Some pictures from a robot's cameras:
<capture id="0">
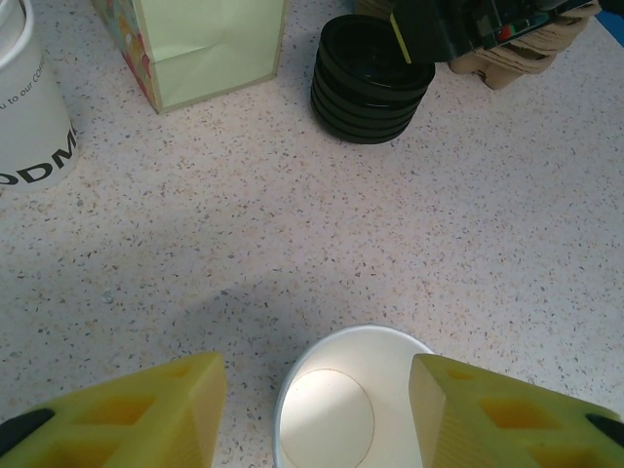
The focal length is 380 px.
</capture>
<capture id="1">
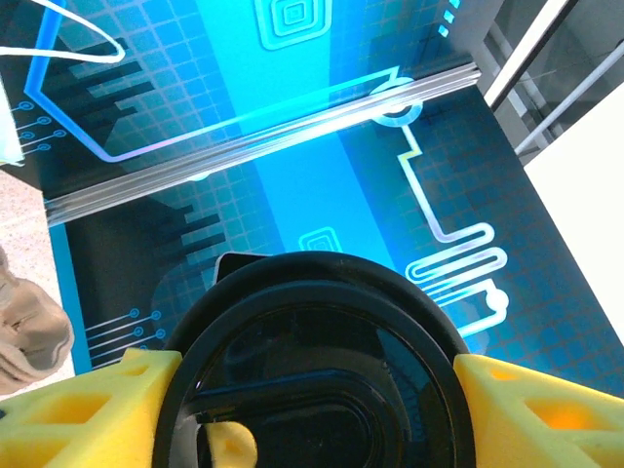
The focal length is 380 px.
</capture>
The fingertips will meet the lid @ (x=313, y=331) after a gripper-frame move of 0 centimetres to the left, 1 centimetre up and 0 centimetres forward.
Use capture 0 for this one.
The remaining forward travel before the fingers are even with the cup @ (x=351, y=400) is 10 centimetres.
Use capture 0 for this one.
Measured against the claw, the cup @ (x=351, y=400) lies right.
